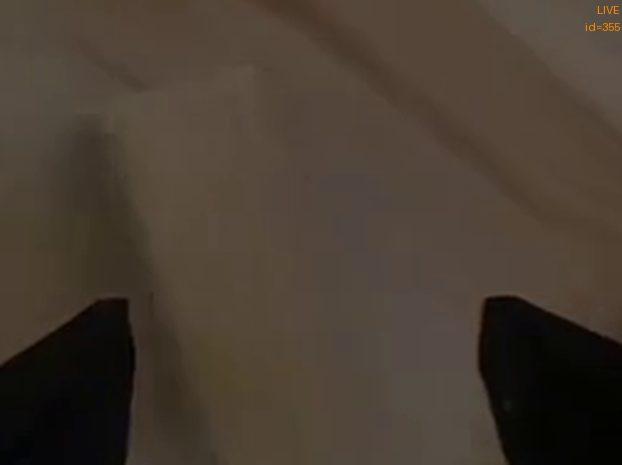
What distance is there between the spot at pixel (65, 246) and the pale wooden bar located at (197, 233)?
24 millimetres
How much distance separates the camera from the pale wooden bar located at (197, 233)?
125 millimetres
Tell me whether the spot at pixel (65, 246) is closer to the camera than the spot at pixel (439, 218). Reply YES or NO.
YES
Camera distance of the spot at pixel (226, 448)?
129 millimetres
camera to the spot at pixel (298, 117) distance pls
144 millimetres
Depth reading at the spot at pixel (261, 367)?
133 millimetres
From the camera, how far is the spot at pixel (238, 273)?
129 millimetres
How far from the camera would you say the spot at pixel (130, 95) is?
134 millimetres
